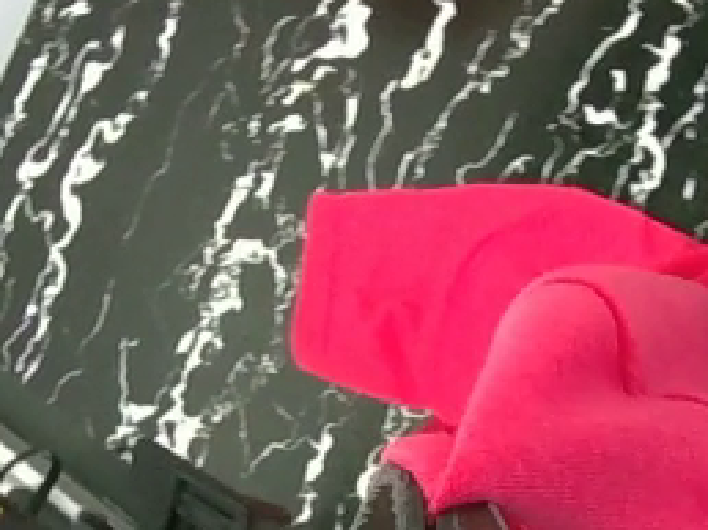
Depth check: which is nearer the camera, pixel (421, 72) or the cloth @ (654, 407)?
the cloth @ (654, 407)
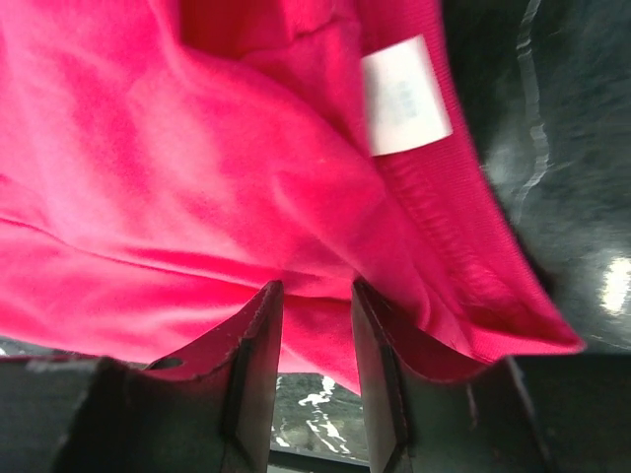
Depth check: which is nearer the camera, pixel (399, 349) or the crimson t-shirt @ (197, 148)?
pixel (399, 349)
